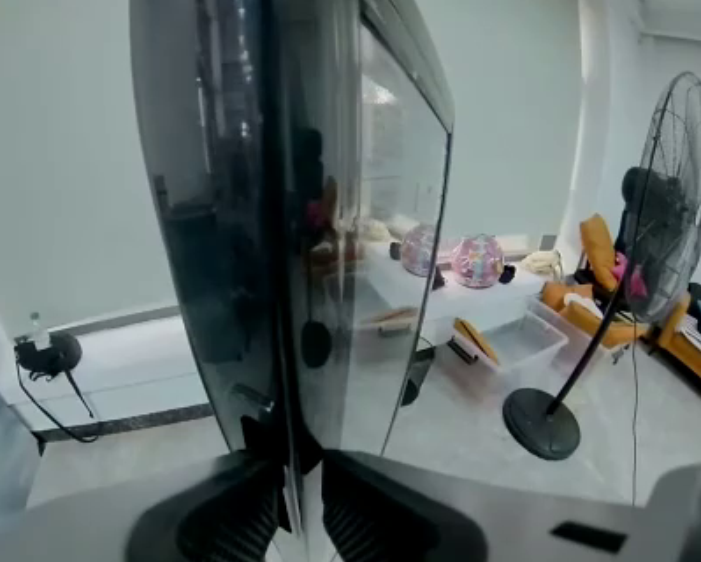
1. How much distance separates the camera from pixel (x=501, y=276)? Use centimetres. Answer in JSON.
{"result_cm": 148.6}
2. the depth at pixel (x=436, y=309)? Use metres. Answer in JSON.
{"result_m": 1.247}
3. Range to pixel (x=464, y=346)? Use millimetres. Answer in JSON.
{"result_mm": 1153}
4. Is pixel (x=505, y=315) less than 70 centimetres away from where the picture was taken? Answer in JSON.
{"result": false}
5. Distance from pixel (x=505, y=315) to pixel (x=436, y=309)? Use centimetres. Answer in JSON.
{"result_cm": 61.9}
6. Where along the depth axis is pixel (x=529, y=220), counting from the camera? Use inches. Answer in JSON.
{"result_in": 67.0}
